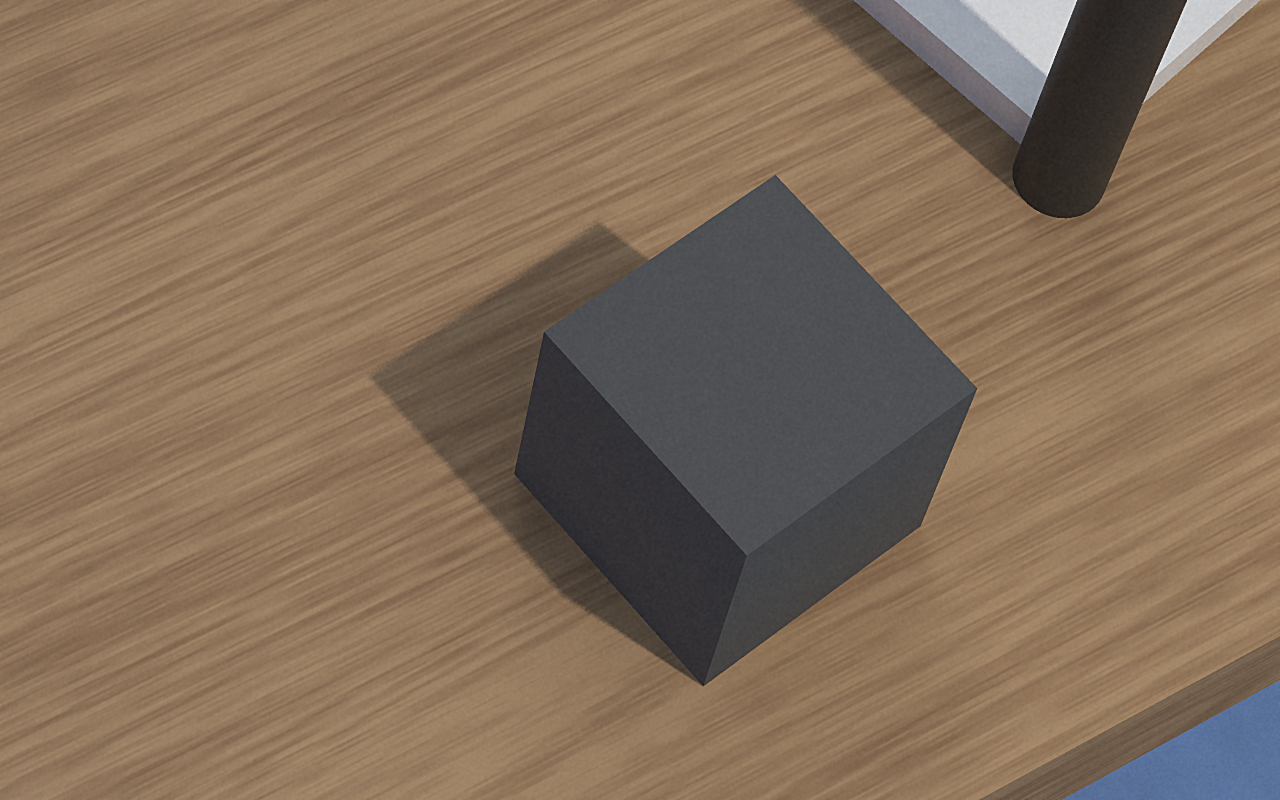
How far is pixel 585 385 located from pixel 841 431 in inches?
1.50

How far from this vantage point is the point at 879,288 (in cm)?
60.0

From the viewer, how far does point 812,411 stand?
1.933ft

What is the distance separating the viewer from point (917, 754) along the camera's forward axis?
2.019 feet

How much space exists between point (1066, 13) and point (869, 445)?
4.67 inches

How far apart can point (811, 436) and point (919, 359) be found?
2.2 centimetres

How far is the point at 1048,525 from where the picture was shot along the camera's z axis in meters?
0.64

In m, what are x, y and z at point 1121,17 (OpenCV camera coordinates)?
(0.073, -0.058, 0.614)

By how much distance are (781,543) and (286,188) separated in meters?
0.12

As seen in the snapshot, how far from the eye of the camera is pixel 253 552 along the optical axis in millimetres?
618

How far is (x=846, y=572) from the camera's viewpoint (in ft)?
2.05

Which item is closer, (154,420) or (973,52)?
(154,420)

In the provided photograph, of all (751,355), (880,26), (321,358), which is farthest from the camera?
(880,26)

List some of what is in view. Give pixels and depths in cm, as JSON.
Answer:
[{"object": "cube", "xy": [739, 427], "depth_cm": 58.6}]

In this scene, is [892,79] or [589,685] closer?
[589,685]

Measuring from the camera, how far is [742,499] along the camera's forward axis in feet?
1.91

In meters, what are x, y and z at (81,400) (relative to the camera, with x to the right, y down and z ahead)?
(-0.087, 0.000, 0.627)

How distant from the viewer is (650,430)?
58.4 cm
